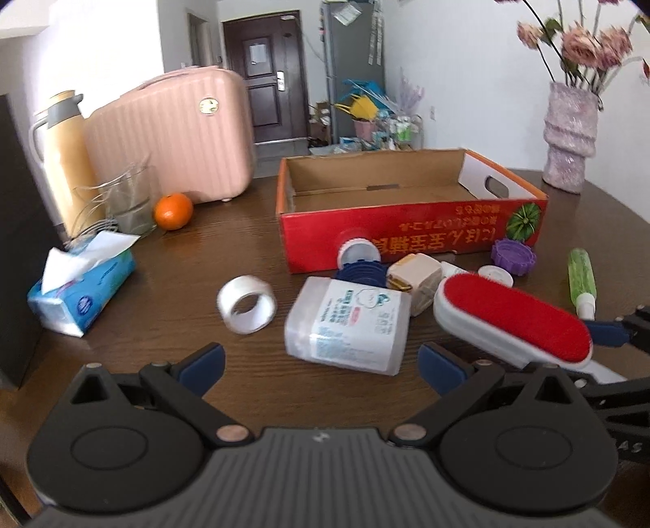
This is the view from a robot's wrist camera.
If I'm looking through this camera, how far away is the spot at pixel (320,352) (feet)? Format: JSON Answer: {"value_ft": 0.7}
dist the spot at pixel (399,26) to the spot at pixel (441,267) (feet)? Format: JSON Answer: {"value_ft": 8.4}
The spot at pixel (205,52) vs the spot at pixel (312,116): is the first one farther from the camera? Format: JSON Answer: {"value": false}
Need depth of the spot at pixel (399,26) from the camera. (Unit: feet) Format: JSON Answer: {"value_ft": 5.9}
